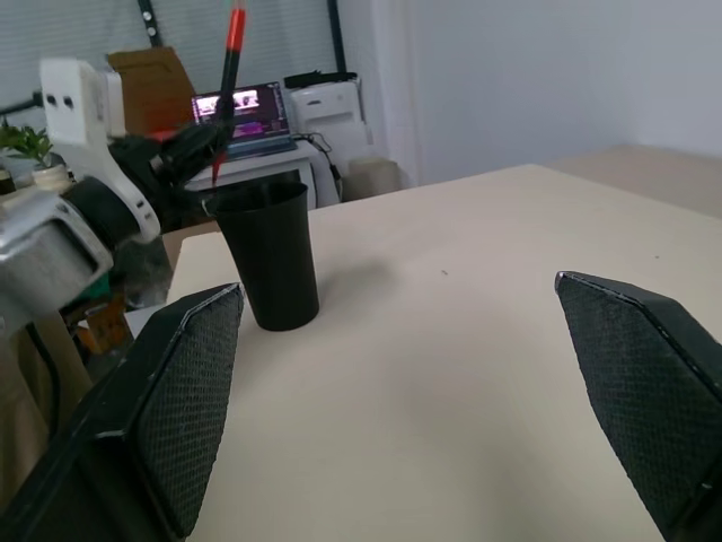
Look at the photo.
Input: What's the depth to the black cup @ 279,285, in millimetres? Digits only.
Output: 361
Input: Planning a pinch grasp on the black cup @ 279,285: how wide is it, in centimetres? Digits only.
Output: 6.3
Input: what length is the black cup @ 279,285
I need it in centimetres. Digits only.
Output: 13.2
